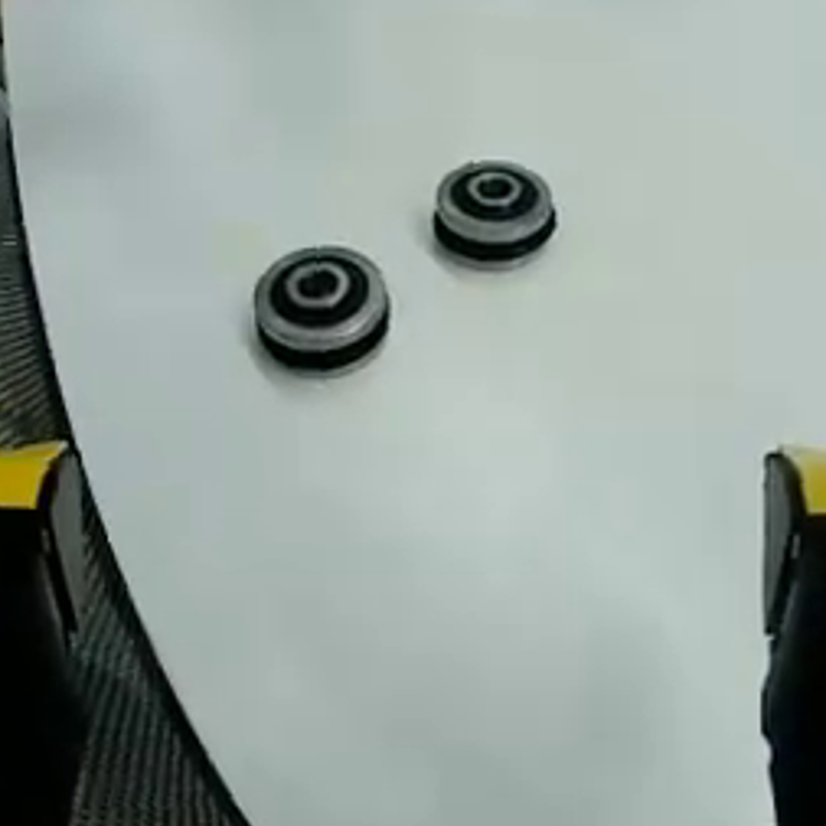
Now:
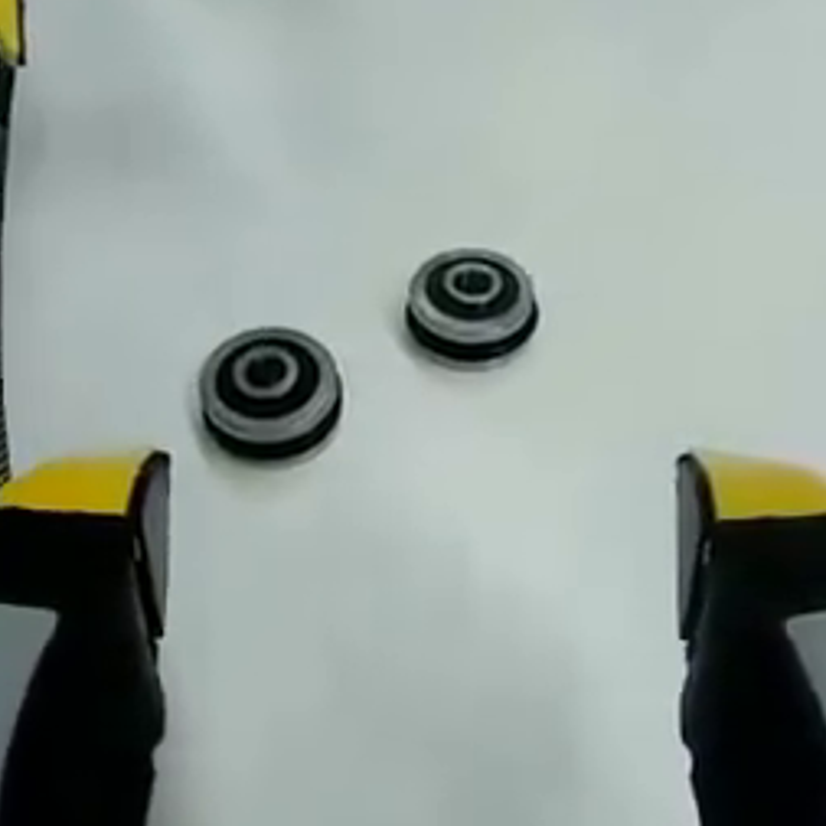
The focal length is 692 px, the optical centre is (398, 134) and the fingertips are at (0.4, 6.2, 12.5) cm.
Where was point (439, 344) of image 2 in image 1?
[465, 246]
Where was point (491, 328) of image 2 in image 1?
[514, 227]
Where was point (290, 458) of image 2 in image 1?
[345, 365]
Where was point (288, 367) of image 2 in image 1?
[339, 279]
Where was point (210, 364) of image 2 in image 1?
[264, 281]
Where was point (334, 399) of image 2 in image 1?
[383, 307]
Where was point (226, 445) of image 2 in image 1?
[282, 357]
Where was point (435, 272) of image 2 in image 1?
[459, 182]
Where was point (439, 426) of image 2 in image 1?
[473, 324]
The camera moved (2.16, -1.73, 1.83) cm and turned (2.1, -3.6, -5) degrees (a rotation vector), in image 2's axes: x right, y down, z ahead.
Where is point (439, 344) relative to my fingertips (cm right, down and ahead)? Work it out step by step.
Match in image 1: (465, 246)
Lens distortion: too large to triangulate
Depth ≈ 21.6 cm
Right of the camera ≈ 1.3 cm
Down from the camera ≈ 6.8 cm
Offset = (right, down, depth) − fingertips = (1.3, 6.8, 21.6) − (0.4, 6.2, 12.5) = (0.9, 0.6, 9.1) cm
Is that point where the fingertips would close? no
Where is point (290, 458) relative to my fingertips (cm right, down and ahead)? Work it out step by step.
Match in image 1: (345, 365)
Lens distortion: too large to triangulate
Depth ≈ 18.8 cm
Right of the camera ≈ -3.2 cm
Down from the camera ≈ 9.6 cm
Offset = (right, down, depth) − fingertips = (-3.2, 9.6, 18.8) − (0.4, 6.2, 12.5) = (-3.6, 3.4, 6.3) cm
Is that point where the fingertips would close? no
